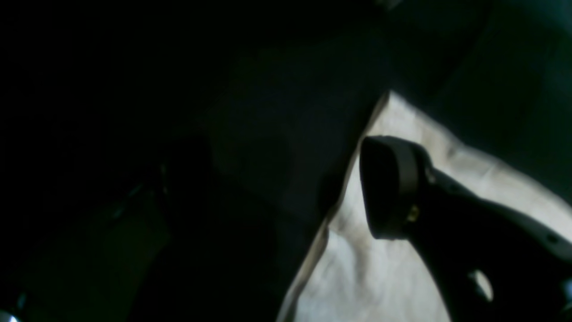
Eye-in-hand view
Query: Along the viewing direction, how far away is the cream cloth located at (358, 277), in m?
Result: 0.178
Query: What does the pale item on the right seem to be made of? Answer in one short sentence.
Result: It seems to be made of soft fabric.
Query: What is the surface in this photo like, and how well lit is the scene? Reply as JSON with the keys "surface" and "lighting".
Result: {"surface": "very dark, almost black", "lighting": "dim"}
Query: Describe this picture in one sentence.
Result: A dim, blurry close-up shows dark gripper parts in front of a pale, cloth-like item lying on a very dark surface.
